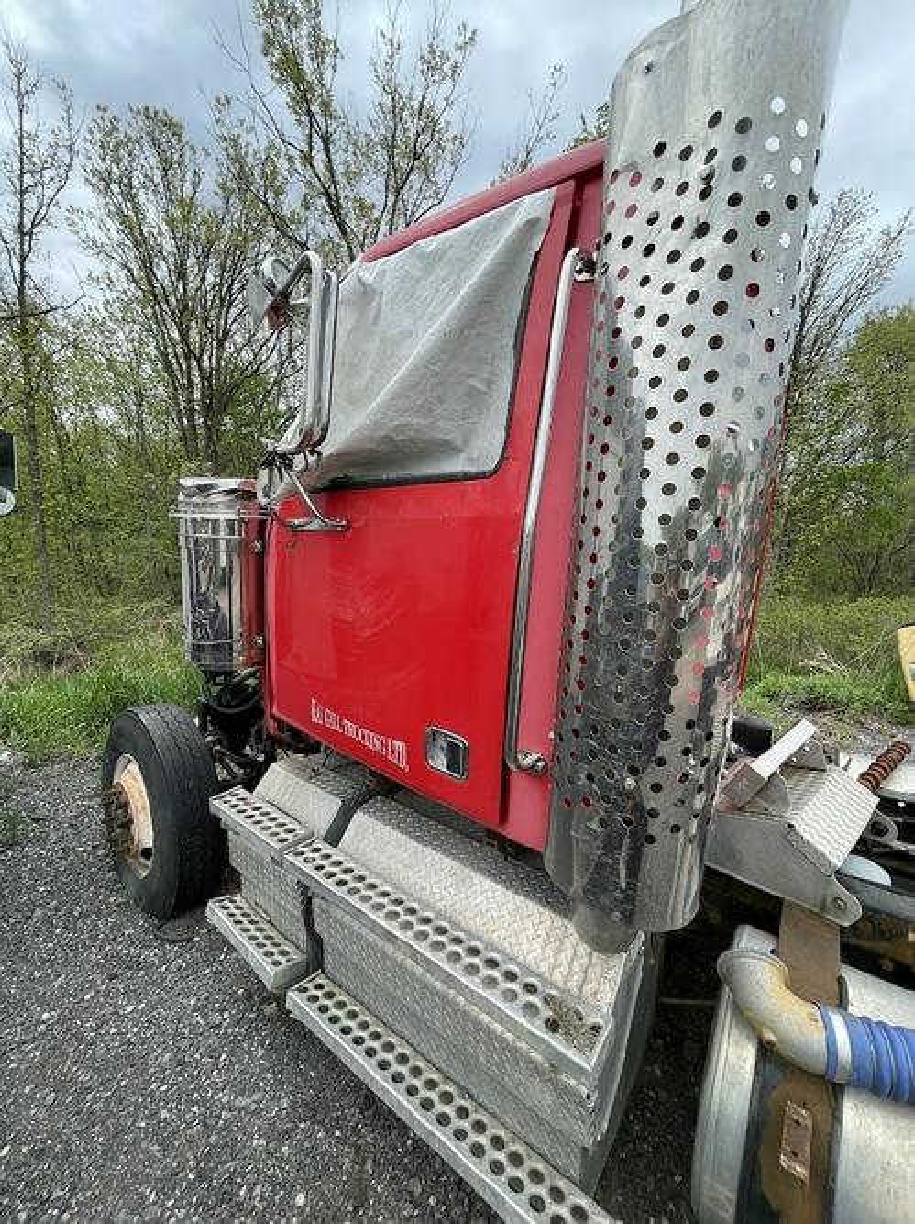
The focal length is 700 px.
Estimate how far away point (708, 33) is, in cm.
126.4
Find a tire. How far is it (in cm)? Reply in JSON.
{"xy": [162, 810], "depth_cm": 294.6}
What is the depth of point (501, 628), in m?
1.866
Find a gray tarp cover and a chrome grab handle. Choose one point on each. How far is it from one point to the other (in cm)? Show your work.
Gray tarp cover: pixel (431, 349), depth ≈ 190.8 cm
Chrome grab handle: pixel (530, 514), depth ≈ 175.5 cm
Difference in the image plane ≈ 53.3 cm
Depth difference = 190.8 - 175.5 = 15.3 cm
Total distance = sqrt(difference in the image plane^2 + depth difference^2) = sqrt(53.3^2 + 15.3^2) = 55.5 cm
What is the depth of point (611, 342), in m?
1.425
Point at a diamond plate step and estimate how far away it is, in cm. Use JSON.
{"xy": [464, 962], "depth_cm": 178.7}
